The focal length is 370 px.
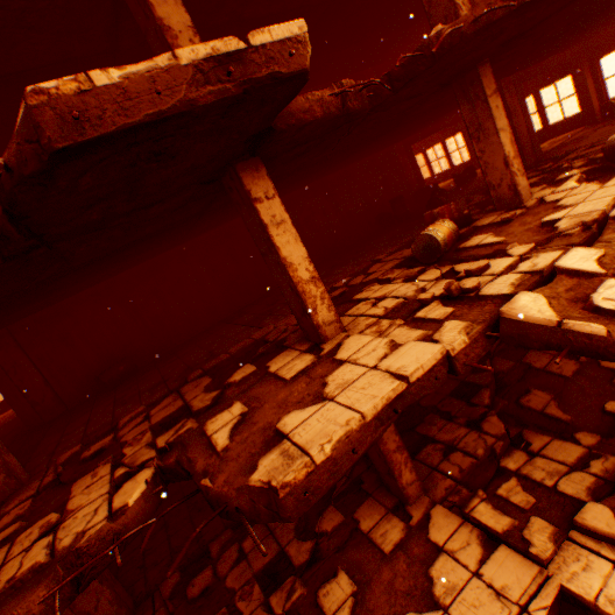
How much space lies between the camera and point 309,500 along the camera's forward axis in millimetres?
2951

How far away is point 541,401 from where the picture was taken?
23.0 feet

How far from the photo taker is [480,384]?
7.81 meters

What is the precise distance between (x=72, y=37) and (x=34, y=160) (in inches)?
207

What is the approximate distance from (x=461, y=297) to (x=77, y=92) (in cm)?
420

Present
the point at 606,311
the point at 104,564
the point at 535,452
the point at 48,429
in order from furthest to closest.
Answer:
the point at 48,429, the point at 535,452, the point at 104,564, the point at 606,311

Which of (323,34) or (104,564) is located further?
(323,34)

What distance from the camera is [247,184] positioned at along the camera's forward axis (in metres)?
4.77

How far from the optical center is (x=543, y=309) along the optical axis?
3472 millimetres

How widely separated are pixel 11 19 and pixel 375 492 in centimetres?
881

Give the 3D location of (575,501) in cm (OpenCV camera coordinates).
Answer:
(362, 261, 482)

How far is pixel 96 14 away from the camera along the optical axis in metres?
5.73

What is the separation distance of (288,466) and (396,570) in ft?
11.5

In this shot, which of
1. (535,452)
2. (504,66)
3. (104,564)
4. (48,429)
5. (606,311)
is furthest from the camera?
(48,429)

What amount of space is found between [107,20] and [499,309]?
7097mm

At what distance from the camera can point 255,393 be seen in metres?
4.95

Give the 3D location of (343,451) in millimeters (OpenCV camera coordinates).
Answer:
(303, 1203, 3089)

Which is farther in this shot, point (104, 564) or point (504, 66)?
point (504, 66)

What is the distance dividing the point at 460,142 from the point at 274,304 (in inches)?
2377

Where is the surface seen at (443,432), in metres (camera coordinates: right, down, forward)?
(2.64, 2.43, 7.08)

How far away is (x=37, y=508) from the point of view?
16.7ft

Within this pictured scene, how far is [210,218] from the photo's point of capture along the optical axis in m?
8.69
